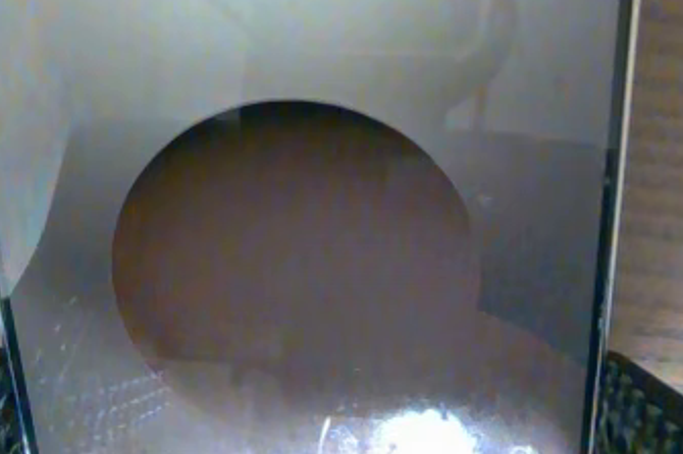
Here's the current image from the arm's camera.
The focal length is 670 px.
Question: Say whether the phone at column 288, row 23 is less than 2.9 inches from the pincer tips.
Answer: Yes

